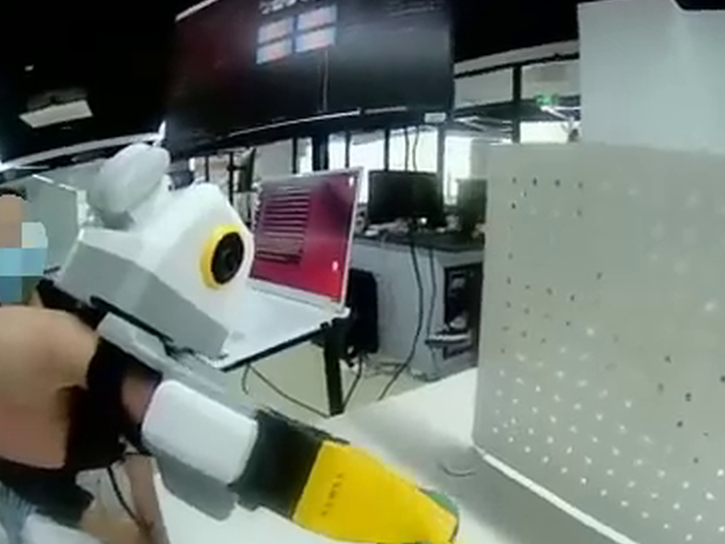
Measure the surface at (435, 104) to the surface at (579, 294), straight line. 34.5 cm
What is the depth value of the surface at (579, 294)? 34.1 cm
How far into the scene is the surface at (420, 312), counting from the camera? 243.8 cm
camera to the surface at (656, 324) distance pls 27.5 cm
What's the camera depth reading for the surface at (177, 90)? 76.5 cm
Give the depth of the surface at (435, 104) relative to the camera. 55.3 cm
